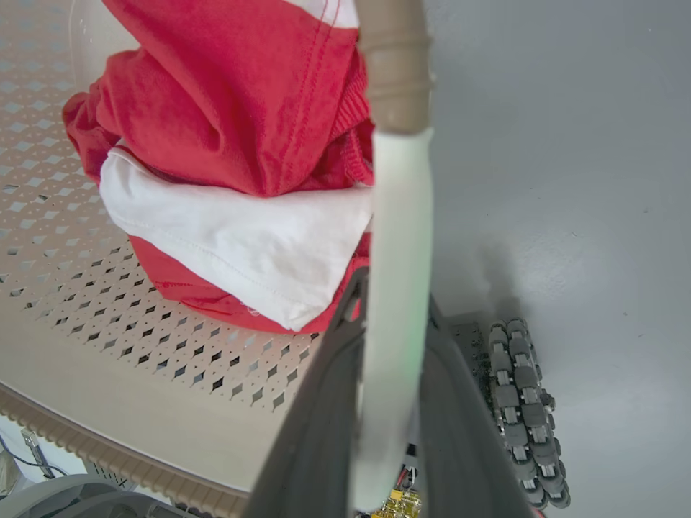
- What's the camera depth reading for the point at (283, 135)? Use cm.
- approx. 19.5cm
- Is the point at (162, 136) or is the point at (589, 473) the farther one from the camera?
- the point at (589, 473)
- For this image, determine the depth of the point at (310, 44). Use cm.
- approx. 17.6cm
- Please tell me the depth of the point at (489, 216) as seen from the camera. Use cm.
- approx. 41.3cm
